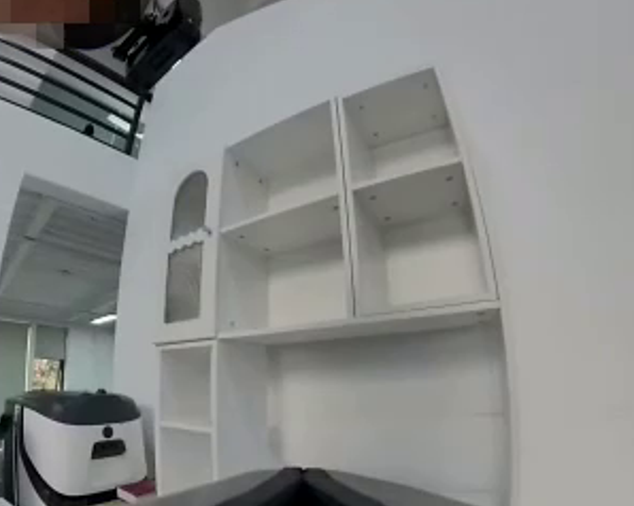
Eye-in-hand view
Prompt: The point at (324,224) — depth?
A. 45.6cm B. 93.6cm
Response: B. 93.6cm

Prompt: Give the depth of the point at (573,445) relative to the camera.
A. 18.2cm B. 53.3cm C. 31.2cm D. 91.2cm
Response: B. 53.3cm

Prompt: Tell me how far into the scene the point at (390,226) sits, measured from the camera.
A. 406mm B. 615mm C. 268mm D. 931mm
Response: D. 931mm

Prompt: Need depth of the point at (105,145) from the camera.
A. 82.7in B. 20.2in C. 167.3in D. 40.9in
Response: A. 82.7in

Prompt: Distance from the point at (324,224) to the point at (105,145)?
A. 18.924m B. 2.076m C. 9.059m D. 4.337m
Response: B. 2.076m

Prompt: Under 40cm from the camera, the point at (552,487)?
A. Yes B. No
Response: B. No

